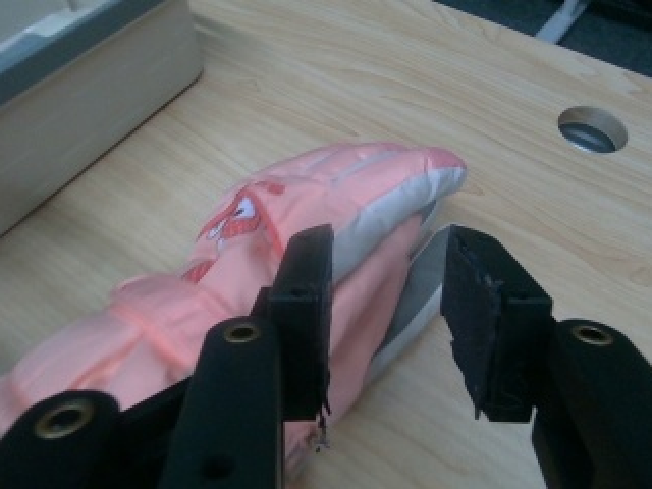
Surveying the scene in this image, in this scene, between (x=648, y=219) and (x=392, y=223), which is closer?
(x=392, y=223)

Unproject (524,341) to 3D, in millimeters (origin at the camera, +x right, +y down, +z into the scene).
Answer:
(34, 17, 74)

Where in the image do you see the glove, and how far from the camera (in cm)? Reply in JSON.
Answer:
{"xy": [304, 214], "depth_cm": 17.6}

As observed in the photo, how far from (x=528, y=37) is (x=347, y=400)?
0.357 metres

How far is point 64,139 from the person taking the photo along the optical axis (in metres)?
0.284

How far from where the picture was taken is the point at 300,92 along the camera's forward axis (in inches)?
13.75

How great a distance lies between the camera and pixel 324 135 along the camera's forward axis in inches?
12.72

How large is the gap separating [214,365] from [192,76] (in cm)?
33.3

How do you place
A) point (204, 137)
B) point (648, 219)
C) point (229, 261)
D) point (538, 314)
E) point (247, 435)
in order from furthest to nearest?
point (204, 137), point (648, 219), point (229, 261), point (538, 314), point (247, 435)

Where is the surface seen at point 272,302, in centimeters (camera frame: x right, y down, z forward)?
(-0.9, 1.0, 7.5)

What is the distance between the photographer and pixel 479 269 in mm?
84

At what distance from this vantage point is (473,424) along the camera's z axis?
0.700 ft

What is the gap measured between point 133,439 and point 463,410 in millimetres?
190

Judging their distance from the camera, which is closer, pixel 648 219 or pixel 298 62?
pixel 648 219

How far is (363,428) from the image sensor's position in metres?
0.215

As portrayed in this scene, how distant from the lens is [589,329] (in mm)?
69

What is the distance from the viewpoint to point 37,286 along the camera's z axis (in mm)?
265

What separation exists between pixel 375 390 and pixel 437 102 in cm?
22.5
